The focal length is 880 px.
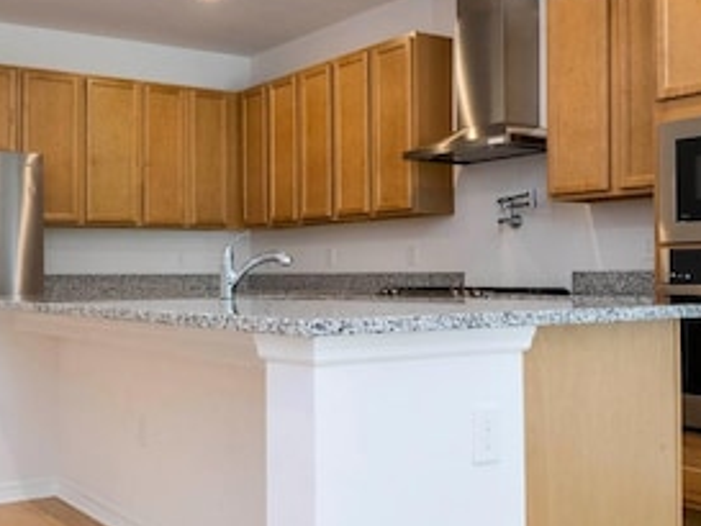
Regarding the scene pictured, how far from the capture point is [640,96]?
4.00 m

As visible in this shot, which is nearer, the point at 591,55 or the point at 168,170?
the point at 591,55

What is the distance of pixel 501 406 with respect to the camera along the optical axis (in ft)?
6.64

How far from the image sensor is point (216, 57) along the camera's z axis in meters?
6.79

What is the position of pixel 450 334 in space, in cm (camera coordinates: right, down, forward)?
(20, 15, 191)

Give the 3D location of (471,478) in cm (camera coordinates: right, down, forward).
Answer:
(25, 46, 197)

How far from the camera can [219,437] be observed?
2724 millimetres

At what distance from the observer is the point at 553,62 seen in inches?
170

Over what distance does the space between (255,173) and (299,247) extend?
0.65m

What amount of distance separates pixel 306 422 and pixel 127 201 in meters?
4.56

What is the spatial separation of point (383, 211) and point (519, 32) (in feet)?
4.21

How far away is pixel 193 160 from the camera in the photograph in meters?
6.29

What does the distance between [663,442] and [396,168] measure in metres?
3.05

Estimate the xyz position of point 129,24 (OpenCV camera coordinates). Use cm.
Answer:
(-150, -162, 584)

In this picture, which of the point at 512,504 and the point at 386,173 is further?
the point at 386,173

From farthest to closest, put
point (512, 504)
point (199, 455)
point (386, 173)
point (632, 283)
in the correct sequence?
point (386, 173)
point (632, 283)
point (199, 455)
point (512, 504)

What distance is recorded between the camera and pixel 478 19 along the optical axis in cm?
467

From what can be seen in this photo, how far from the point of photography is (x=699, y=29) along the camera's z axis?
3535 millimetres

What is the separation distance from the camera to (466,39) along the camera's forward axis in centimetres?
472

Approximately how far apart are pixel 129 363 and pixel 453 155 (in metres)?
2.29

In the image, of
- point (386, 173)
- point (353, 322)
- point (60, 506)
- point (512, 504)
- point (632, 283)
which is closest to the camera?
point (353, 322)

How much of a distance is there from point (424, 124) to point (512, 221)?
29.2 inches

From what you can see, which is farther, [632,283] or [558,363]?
[632,283]
